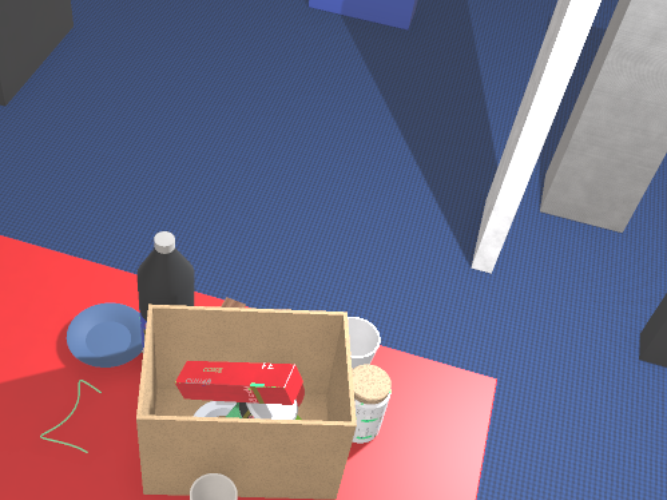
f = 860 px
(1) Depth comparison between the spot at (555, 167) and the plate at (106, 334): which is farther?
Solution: the spot at (555, 167)
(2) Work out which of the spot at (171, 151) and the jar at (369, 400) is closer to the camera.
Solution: the jar at (369, 400)
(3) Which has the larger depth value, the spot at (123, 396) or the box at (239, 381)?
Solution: the spot at (123, 396)
